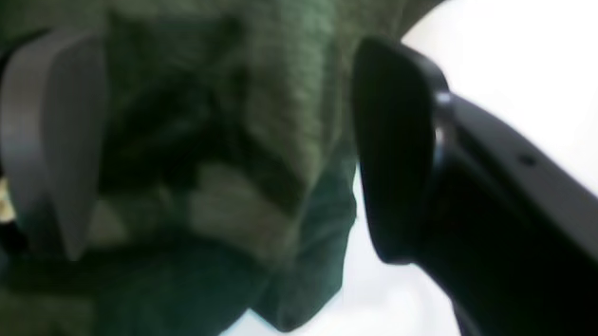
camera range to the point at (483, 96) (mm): 181
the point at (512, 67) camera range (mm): 179
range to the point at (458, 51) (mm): 174
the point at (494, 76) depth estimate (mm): 179
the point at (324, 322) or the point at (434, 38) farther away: point at (324, 322)
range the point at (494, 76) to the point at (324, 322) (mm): 104
